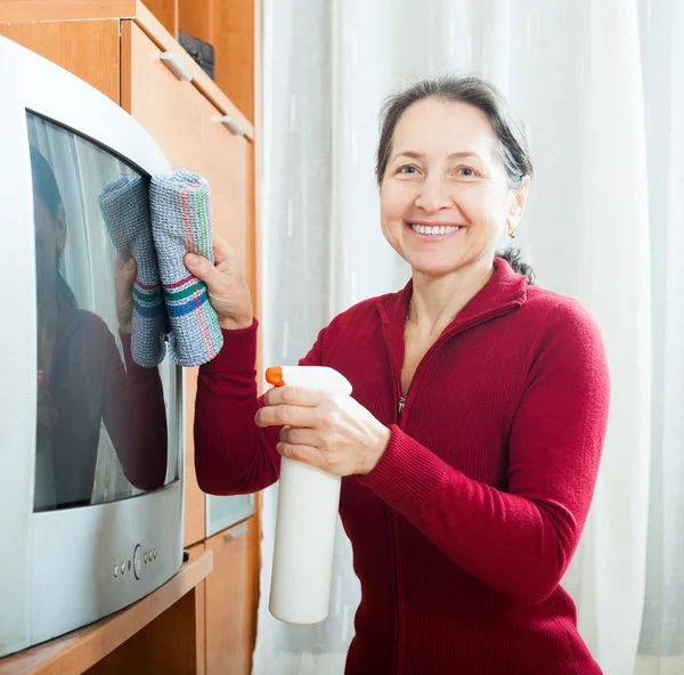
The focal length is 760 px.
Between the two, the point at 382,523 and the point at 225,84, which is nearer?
the point at 382,523

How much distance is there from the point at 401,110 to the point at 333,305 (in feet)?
3.20

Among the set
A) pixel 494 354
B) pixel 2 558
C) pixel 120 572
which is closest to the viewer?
pixel 2 558

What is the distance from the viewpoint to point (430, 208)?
1026mm

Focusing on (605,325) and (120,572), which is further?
(605,325)

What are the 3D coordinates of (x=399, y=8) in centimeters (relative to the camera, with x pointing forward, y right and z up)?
(205, 16, 89)

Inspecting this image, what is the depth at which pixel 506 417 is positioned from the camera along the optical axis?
0.95 m

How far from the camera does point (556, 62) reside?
1998 mm

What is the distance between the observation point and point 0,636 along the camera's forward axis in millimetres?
592

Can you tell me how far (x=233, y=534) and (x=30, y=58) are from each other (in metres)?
1.27

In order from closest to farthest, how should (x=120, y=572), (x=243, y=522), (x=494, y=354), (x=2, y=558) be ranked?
1. (x=2, y=558)
2. (x=120, y=572)
3. (x=494, y=354)
4. (x=243, y=522)

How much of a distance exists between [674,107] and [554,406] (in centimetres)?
140

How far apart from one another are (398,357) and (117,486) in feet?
1.42

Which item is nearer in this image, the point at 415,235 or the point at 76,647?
the point at 76,647

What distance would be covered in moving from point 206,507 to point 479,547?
0.86 meters

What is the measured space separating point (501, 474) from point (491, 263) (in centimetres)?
33

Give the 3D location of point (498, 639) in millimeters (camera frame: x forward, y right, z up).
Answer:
(924, 190, -365)

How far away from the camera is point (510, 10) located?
2.02m

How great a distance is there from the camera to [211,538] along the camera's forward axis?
1594 millimetres

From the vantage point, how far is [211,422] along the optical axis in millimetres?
1003

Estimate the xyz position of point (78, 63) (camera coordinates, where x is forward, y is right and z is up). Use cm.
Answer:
(113, -39, 41)

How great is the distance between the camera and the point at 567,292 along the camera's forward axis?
6.54 feet

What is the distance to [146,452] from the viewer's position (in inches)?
33.6
